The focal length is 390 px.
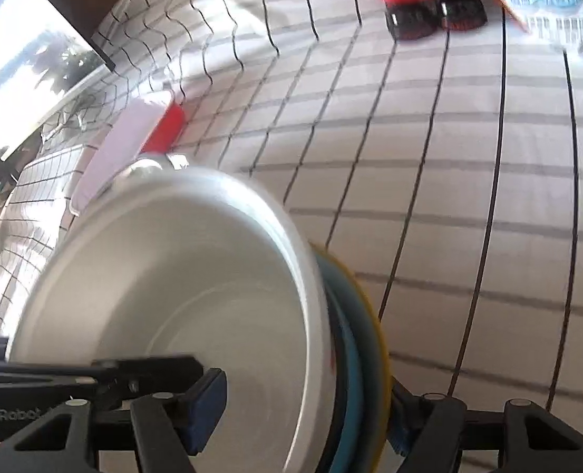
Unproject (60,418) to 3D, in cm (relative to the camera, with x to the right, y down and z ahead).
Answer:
(-5.3, 3.9, 7.1)

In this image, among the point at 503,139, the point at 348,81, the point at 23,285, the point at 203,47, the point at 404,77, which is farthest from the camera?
the point at 23,285

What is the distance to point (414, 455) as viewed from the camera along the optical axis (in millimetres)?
61

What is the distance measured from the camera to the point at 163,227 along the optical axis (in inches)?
5.85

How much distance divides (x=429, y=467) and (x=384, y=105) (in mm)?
264

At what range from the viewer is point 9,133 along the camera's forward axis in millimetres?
760

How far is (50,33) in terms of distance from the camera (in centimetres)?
41.6

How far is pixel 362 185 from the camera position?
0.25m

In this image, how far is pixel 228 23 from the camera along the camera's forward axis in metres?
0.41

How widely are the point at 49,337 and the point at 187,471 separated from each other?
13.1 cm

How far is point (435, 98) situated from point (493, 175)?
0.266 ft

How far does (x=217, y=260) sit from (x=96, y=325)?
72mm

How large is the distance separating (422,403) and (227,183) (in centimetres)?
8.6

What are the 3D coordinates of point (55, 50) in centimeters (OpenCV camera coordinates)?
(-33.8, -28.0, 45.0)

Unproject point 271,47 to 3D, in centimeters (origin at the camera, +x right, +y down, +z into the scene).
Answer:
(-2.2, -20.8, 39.6)

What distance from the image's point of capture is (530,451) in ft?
0.18

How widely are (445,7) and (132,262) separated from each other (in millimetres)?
298

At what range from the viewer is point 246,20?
38.6 centimetres

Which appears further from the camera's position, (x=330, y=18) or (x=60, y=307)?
(x=330, y=18)

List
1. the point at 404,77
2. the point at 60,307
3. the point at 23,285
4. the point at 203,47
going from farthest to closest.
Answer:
the point at 23,285 → the point at 203,47 → the point at 404,77 → the point at 60,307

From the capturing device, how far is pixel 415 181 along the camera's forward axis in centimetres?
23.0

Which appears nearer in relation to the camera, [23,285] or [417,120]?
[417,120]

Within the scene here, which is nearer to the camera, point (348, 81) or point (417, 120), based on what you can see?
point (417, 120)
